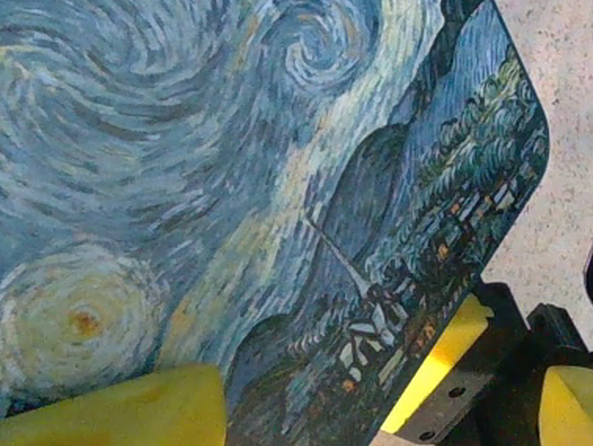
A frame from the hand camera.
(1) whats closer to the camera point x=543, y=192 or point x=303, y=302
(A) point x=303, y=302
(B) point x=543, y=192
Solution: A
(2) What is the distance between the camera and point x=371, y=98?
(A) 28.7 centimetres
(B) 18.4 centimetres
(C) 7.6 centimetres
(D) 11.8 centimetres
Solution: D
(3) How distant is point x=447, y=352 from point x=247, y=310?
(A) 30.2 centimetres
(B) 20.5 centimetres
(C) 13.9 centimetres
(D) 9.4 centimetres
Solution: D
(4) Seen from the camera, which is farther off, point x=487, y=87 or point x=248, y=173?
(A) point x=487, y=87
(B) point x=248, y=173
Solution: A
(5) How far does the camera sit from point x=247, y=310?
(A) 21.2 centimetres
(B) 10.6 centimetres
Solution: B
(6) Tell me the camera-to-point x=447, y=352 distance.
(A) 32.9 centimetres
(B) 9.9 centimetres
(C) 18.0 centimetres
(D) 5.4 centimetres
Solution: C
